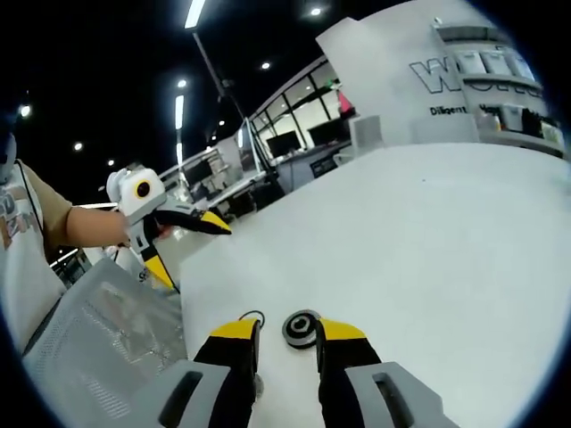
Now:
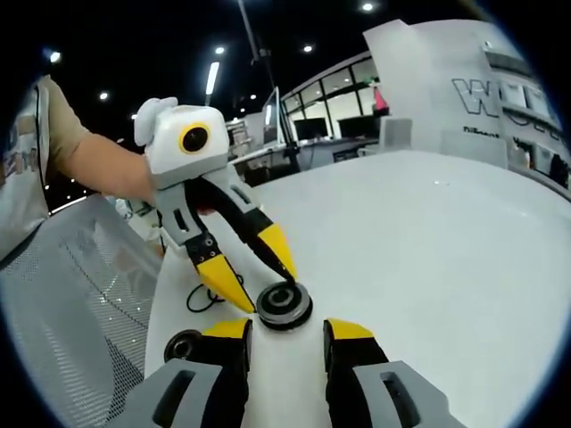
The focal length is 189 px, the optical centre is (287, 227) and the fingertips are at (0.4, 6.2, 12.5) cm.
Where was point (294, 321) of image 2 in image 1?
[312, 341]
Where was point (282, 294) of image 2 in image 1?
[301, 322]
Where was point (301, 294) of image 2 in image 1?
[315, 319]
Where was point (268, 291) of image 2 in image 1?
[290, 320]
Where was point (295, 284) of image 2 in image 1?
[309, 312]
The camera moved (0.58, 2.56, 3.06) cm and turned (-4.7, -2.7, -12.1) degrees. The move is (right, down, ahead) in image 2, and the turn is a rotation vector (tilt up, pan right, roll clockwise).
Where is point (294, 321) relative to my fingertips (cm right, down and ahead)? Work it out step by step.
Same point in image 1: (312, 341)
Lens distortion: too large to triangulate
Depth by eye ≈ 12.2 cm
Right of the camera ≈ 0.5 cm
Down from the camera ≈ 6.7 cm
From the fingertips = (right, down, depth) − fingertips = (0.5, 6.7, 12.2) − (0.4, 6.2, 12.5) = (0.1, 0.5, -0.3) cm
Between the fingers? yes
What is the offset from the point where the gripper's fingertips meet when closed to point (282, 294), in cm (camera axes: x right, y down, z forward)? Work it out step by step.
Same point in image 1: (301, 322)
Lens distortion: too large to triangulate
Depth by eye ≈ 13.9 cm
Right of the camera ≈ -0.4 cm
Down from the camera ≈ 5.2 cm
From the fingertips = (right, down, depth) − fingertips = (-0.4, 5.2, 13.9) − (0.4, 6.2, 12.5) = (-0.8, -1.0, 1.4) cm
Between the fingers? maybe
